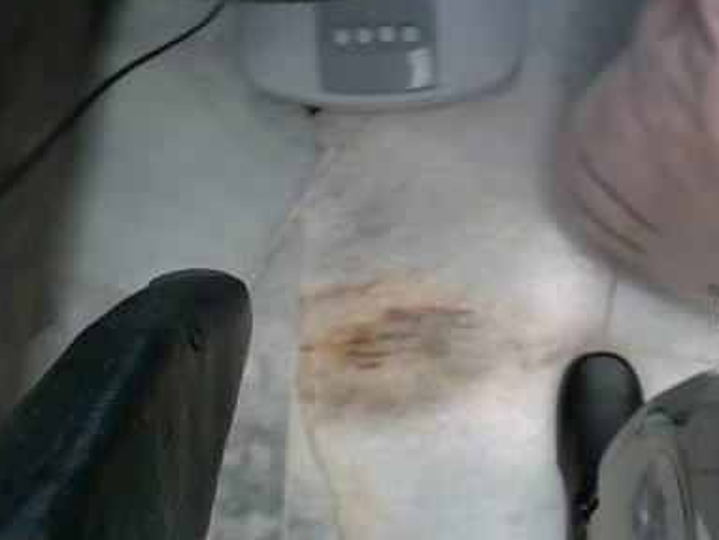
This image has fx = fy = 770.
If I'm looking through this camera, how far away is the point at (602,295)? It's about 61.6cm away.
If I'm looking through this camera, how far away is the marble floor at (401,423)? It's about 65.2cm away.
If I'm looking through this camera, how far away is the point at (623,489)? It's about 31.2cm away.
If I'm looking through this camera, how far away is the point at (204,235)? It's about 69.9cm away.
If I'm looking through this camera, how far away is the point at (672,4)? It's about 38.1cm away.
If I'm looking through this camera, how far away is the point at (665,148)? It's about 41.3cm away.
